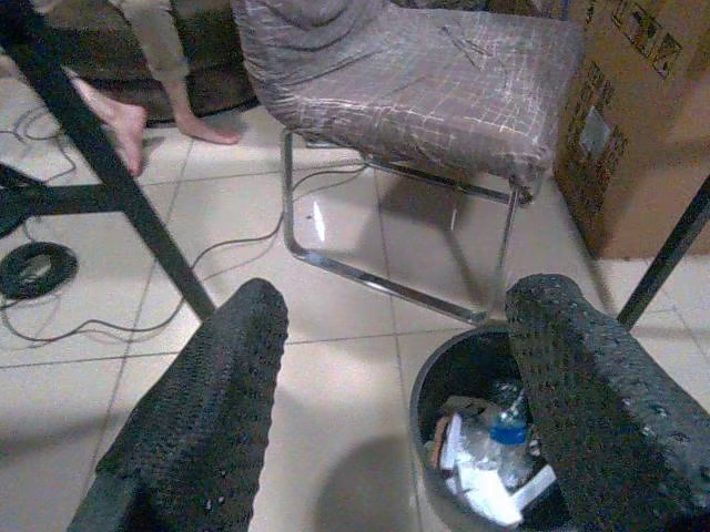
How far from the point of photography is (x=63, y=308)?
95.1 cm

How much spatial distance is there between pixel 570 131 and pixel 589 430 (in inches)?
41.98

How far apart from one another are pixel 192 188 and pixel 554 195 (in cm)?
88.5

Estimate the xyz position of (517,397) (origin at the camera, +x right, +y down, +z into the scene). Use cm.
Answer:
(21.7, 17.8, 62.3)

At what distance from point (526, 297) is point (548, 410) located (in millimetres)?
23

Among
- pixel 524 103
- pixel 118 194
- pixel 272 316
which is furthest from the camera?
pixel 524 103

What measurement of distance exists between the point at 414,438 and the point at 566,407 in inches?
18.53

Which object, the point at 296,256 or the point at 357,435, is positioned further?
the point at 296,256

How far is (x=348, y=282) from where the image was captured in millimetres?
951

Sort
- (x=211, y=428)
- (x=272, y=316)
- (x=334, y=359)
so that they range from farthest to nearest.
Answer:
(x=334, y=359) > (x=272, y=316) > (x=211, y=428)

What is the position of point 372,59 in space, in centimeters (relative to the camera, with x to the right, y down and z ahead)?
(2.0, -33.1, 71.2)

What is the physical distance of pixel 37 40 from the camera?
0.323 meters

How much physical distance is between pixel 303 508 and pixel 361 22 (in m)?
0.799

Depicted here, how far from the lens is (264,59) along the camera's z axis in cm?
64.4

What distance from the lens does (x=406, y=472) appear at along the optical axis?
72.0 cm

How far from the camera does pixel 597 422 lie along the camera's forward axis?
0.216 ft

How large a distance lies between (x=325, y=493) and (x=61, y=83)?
0.640 metres

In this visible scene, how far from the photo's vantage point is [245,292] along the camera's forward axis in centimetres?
9.3

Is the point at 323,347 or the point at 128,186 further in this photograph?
the point at 323,347

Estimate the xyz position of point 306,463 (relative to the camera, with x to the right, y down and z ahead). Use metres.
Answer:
(-0.086, 0.319, 0.738)

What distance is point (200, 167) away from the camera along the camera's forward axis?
1.196m

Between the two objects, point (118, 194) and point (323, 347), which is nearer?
point (118, 194)

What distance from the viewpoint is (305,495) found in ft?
2.322
